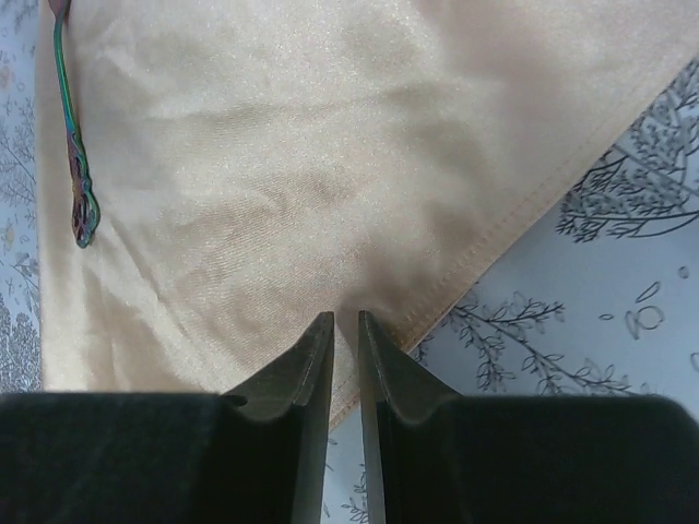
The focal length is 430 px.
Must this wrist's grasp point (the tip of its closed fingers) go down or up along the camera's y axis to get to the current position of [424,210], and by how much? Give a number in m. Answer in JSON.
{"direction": "up", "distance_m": 0.038}

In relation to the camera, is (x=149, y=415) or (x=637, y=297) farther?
(x=637, y=297)

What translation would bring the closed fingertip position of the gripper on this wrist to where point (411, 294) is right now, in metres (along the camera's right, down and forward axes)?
(0.022, -0.010, -0.005)

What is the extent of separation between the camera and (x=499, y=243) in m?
0.130

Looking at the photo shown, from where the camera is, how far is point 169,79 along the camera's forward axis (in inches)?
7.92

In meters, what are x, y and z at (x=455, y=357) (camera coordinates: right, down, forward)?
(0.034, 0.029, 0.138)

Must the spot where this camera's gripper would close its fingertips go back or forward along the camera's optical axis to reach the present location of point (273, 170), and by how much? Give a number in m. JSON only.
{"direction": "forward", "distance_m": 0.023}

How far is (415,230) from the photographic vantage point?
0.469ft

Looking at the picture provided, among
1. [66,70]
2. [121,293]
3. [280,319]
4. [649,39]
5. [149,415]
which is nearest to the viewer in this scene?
[149,415]

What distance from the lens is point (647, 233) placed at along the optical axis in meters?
0.112

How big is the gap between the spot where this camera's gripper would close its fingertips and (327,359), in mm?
33

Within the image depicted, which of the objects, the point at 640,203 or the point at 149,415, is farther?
the point at 640,203

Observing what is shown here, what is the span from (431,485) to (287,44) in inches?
6.63

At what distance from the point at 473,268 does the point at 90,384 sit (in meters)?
0.223

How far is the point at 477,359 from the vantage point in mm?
135

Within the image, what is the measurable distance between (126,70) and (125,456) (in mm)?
240

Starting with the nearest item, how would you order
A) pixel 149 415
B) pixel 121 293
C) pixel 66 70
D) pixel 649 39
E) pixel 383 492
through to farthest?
1. pixel 149 415
2. pixel 383 492
3. pixel 649 39
4. pixel 121 293
5. pixel 66 70

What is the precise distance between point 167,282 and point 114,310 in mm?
45

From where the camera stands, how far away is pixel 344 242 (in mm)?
157

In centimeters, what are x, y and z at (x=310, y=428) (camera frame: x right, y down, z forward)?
(-0.7, 2.9, 7.7)

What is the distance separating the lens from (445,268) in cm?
13.9

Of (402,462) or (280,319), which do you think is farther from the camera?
(280,319)

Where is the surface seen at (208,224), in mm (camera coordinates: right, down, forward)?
(-63, -19, 190)

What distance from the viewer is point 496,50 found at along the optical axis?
0.411 feet

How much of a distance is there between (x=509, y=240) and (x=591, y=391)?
0.048 meters

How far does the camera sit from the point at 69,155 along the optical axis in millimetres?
244
